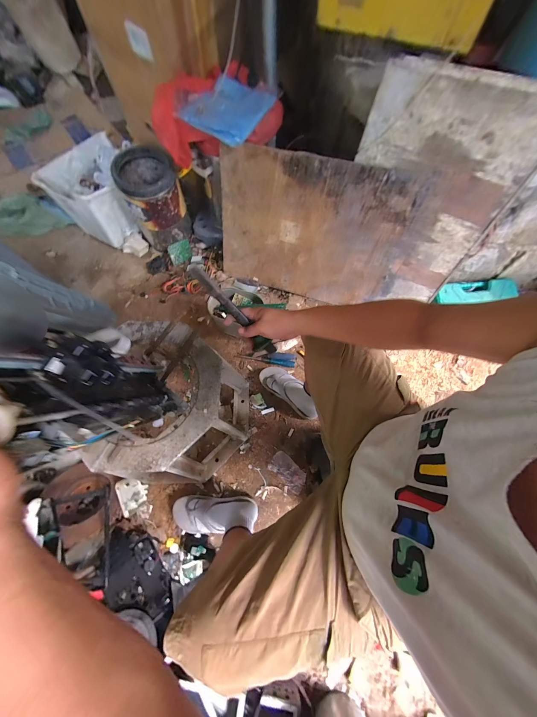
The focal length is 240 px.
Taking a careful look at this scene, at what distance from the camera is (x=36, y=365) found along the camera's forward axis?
0.302 metres

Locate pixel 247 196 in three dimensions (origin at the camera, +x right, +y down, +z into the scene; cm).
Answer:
(-8.3, -63.6, 94.1)

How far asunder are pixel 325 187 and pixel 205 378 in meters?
0.761

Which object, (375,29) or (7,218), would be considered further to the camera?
(7,218)

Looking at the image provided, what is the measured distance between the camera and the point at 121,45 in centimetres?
85.6

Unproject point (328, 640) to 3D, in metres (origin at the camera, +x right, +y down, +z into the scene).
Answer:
(0.085, 0.404, 0.343)

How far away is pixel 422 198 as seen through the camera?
0.754 metres

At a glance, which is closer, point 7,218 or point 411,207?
point 411,207

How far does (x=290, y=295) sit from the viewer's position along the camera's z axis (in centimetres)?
115.8

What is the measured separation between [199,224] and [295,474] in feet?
4.055

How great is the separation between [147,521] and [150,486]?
0.349ft

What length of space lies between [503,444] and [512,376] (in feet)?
0.220

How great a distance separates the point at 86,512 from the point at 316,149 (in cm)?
161.5

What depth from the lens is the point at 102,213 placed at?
3.559 feet

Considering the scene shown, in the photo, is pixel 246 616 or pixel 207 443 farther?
pixel 207 443

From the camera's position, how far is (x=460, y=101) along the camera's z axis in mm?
621

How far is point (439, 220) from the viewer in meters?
0.768

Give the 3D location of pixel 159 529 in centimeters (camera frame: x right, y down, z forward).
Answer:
(-36.6, 57.3, 80.2)

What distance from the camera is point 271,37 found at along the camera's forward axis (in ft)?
2.947

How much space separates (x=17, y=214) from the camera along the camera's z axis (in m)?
1.381

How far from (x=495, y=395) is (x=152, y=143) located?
1.670 meters

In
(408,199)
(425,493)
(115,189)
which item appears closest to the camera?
(425,493)

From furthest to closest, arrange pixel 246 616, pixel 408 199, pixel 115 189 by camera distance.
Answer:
pixel 115 189 > pixel 408 199 > pixel 246 616
